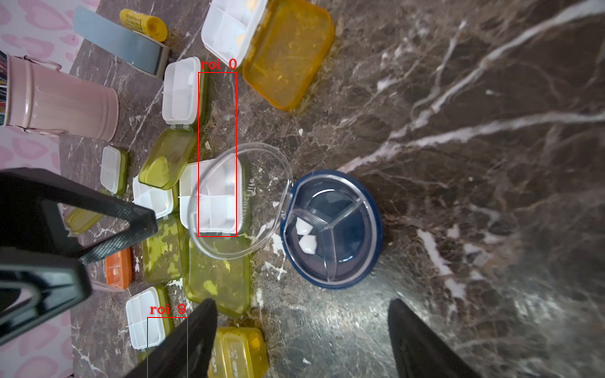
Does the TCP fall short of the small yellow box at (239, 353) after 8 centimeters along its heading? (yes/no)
no

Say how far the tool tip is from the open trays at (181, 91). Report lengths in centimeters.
24.4 centimeters

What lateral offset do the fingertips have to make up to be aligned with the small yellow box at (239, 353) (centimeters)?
left: 5.1 centimeters

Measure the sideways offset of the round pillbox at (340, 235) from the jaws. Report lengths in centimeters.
right: 2.6 centimeters

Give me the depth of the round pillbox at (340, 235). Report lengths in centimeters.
14.3 centimeters

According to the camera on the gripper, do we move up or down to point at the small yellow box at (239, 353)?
down

